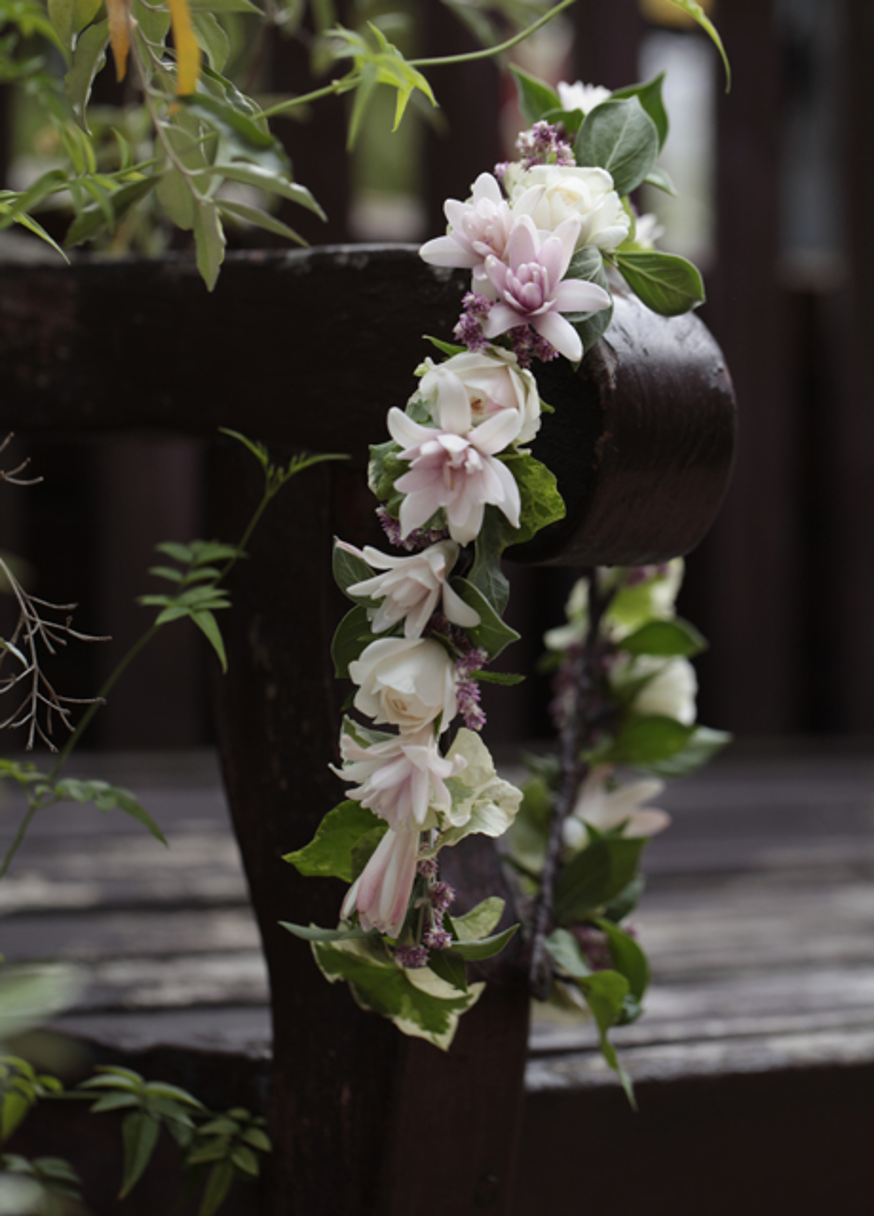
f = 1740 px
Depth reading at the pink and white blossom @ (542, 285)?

~49.6 centimeters

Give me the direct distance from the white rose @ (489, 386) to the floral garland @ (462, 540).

~4.5 centimeters

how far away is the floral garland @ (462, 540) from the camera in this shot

~48.8 centimeters

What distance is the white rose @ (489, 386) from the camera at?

~49.3 centimeters

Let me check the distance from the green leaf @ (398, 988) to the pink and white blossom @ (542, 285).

~21.3 centimeters

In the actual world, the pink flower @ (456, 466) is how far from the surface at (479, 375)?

~3.2 centimeters

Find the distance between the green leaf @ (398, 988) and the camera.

~52.5 centimeters

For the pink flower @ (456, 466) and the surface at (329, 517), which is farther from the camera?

the surface at (329, 517)

